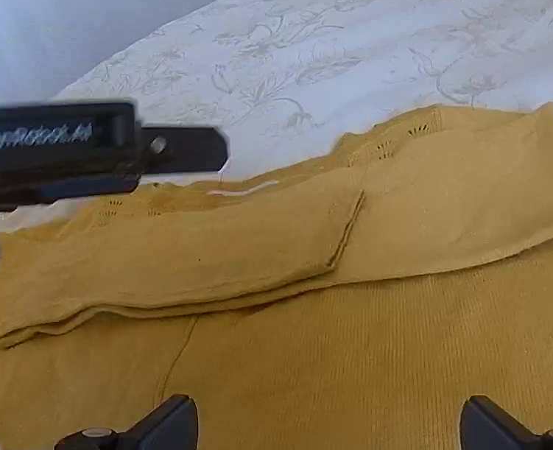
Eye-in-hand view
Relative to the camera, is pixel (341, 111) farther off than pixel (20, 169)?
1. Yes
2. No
1. Yes

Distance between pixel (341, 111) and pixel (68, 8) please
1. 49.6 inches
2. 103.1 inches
1. 49.6 inches

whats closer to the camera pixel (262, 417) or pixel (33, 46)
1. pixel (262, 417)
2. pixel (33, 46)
1. pixel (262, 417)

